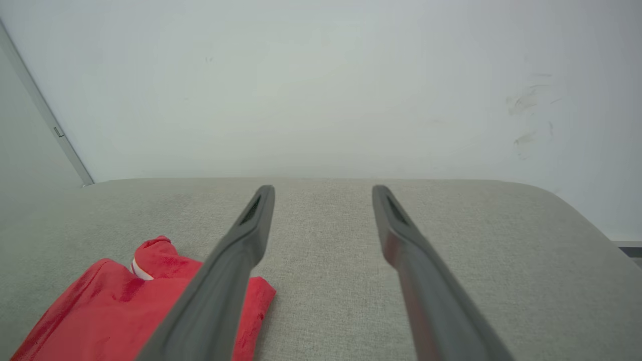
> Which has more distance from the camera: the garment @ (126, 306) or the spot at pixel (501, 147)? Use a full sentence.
Comparing how far the spot at pixel (501, 147) and the garment @ (126, 306) are from the camera, the farther is the spot at pixel (501, 147).
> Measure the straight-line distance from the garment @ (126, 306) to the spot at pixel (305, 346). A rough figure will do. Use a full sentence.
The distance of the garment @ (126, 306) from the spot at pixel (305, 346) is about 19 cm.
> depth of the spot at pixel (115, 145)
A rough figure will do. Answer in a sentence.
The distance between the camera and the spot at pixel (115, 145) comes out to 82 cm.
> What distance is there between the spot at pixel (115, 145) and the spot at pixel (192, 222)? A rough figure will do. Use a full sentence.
The actual distance between the spot at pixel (115, 145) and the spot at pixel (192, 222) is close to 67 cm.
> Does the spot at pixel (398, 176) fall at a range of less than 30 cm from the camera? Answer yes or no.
No
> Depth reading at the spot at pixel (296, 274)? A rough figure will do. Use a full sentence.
From where the picture was taken, the spot at pixel (296, 274) is about 29 cm away.
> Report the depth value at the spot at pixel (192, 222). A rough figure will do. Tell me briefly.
The spot at pixel (192, 222) sits 41 cm from the camera.
